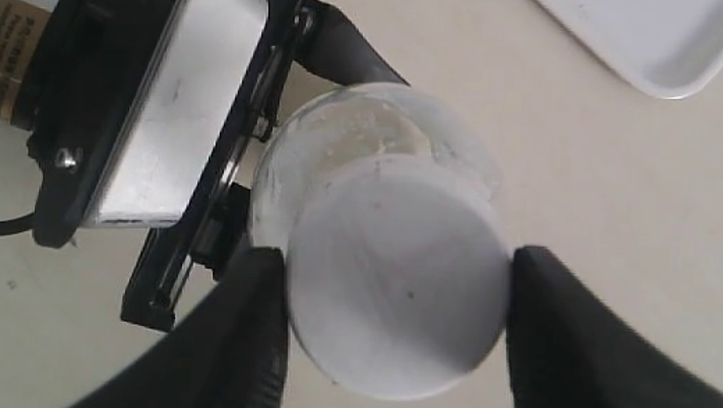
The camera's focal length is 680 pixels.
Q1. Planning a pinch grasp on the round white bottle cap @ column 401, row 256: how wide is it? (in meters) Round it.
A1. roughly 0.03 meters

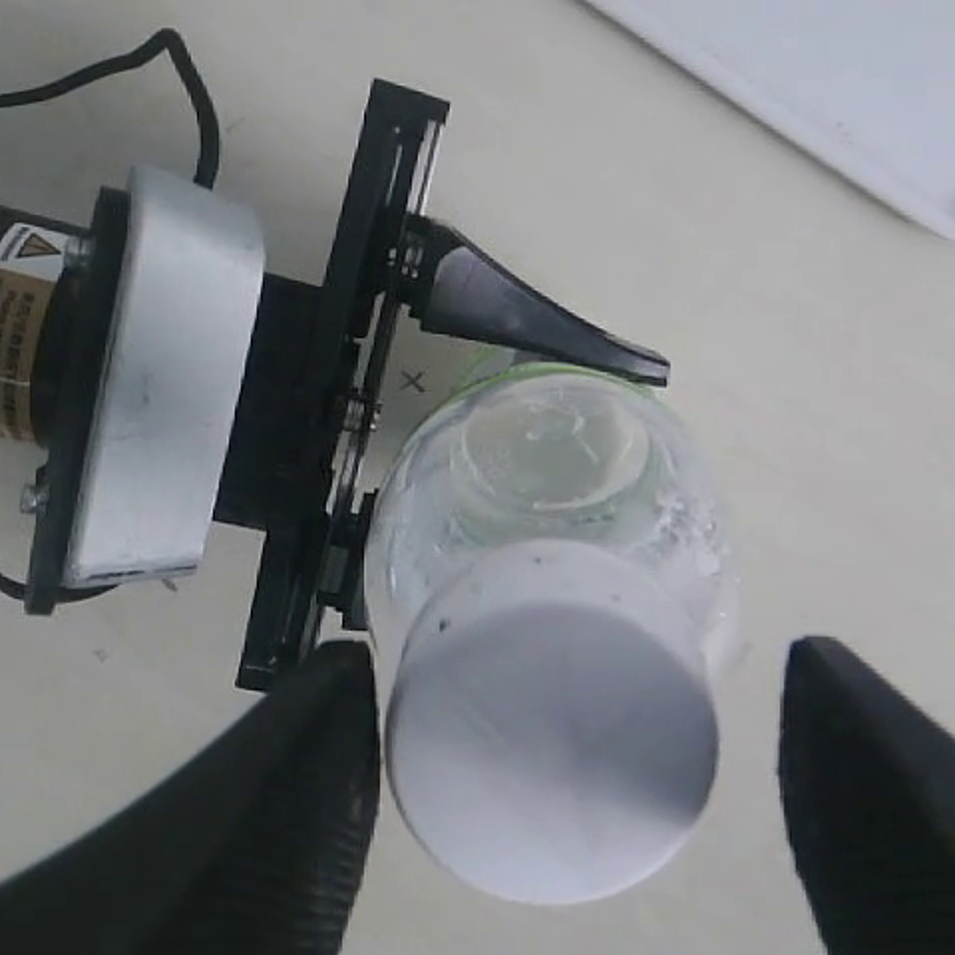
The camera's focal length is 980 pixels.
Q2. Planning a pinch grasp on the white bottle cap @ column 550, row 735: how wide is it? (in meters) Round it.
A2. roughly 0.03 meters

